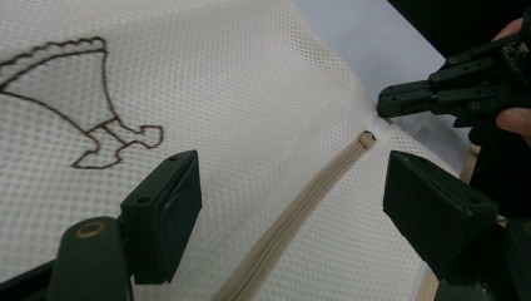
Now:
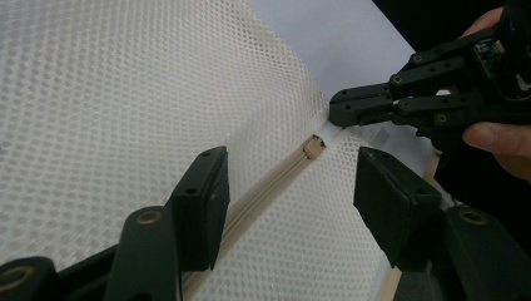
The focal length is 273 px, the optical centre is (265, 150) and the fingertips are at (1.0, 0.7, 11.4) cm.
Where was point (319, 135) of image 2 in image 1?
[370, 131]
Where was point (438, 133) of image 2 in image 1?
[474, 119]
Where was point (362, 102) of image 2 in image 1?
[406, 95]
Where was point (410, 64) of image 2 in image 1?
[446, 65]
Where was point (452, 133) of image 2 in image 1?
[486, 118]
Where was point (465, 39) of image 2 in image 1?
[494, 43]
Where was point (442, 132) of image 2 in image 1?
[477, 118]
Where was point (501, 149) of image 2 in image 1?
[529, 131]
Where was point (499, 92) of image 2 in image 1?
[524, 82]
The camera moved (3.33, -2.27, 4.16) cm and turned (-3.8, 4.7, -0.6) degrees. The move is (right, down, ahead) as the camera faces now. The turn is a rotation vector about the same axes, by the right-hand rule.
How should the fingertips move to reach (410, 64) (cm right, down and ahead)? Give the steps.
Match in image 1: (446, 65)
Lens distortion: small, but the shift is too small to rely on once the turn is undone
Estimated depth: about 19.1 cm
Right of the camera = (x - centre x) * depth / focal length = (410 - 265) * 19.1 / 273 = 10.1 cm
Down from the camera = (y - centre y) * depth / focal length = (64 - 150) * 19.1 / 273 = -6.0 cm
Offset = (right, down, depth) - fingertips = (10.1, -6.0, 19.1) - (1.0, 0.7, 11.4) = (9.1, -6.7, 7.7) cm
Between the fingers? no
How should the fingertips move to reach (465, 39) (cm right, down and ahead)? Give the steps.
Match in image 1: (494, 43)
Lens distortion: small
With the camera's turn undone = (494, 43) rotated by (3.8, -4.7, 0.6) degrees = (465, 31)
Parallax in y = 31 - 39 = -8 px, too small to triangulate
Estimated depth: about 18.0 cm
Right of the camera = (x - centre x) * depth / focal length = (465 - 265) * 18.0 / 273 = 13.2 cm
Down from the camera = (y - centre y) * depth / focal length = (39 - 150) * 18.0 / 273 = -7.3 cm
Offset = (right, down, depth) - fingertips = (13.2, -7.3, 18.0) - (1.0, 0.7, 11.4) = (12.2, -8.0, 6.6) cm
Between the fingers? no
